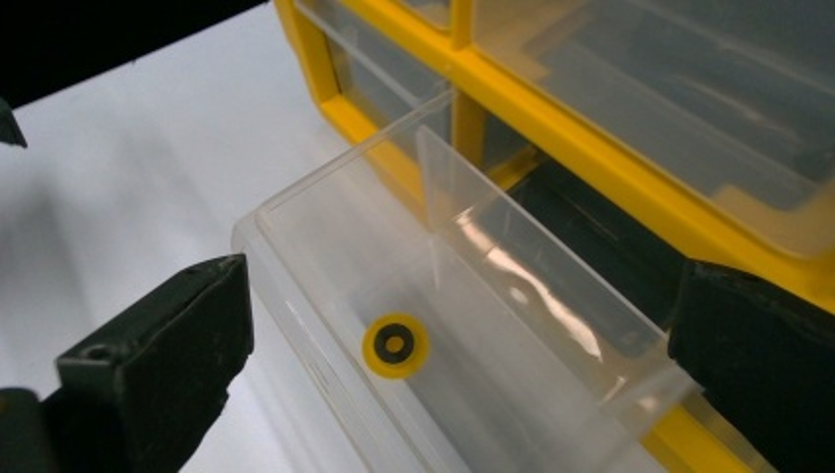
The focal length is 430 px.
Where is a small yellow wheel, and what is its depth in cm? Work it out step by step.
Position in the image: (394, 339)
Opposite edges: (363, 345), (428, 345)
Size in the image = 428 − 363 = 65 px
Physical size ≈ 2.8 cm
Distance = focal length × physical size / size in the image = 430 × 2.8 / 65 = 18.5 cm
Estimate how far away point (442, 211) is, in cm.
19.2
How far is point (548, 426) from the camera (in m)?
0.19
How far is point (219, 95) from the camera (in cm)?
33.1
